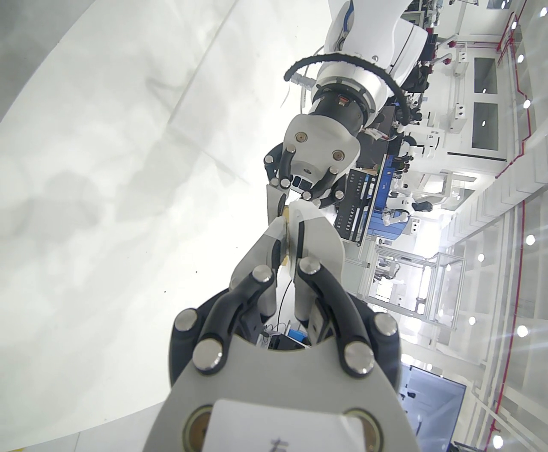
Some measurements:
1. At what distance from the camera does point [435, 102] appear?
~506.1 cm
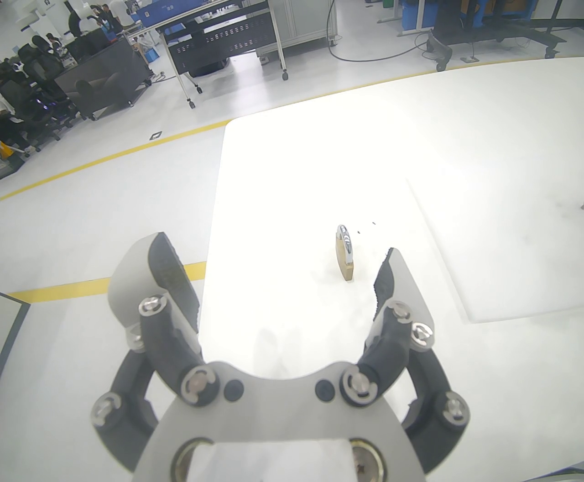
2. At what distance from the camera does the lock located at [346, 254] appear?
~20.9 cm
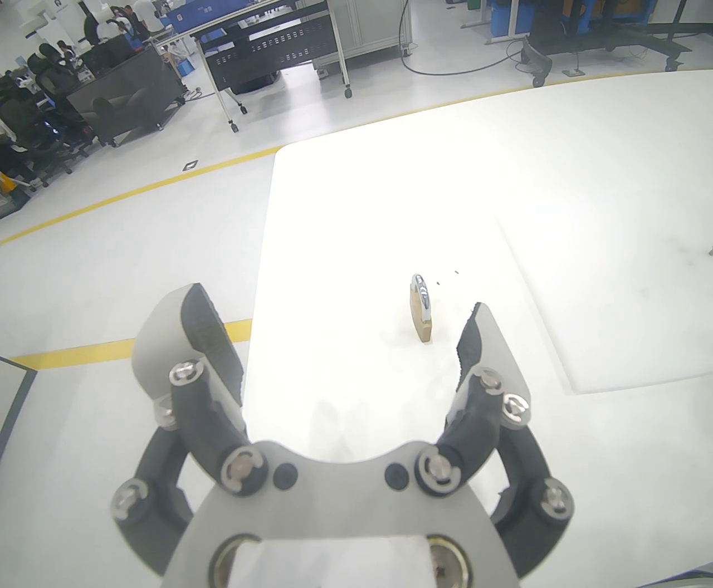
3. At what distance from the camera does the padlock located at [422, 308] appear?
~20.8 cm
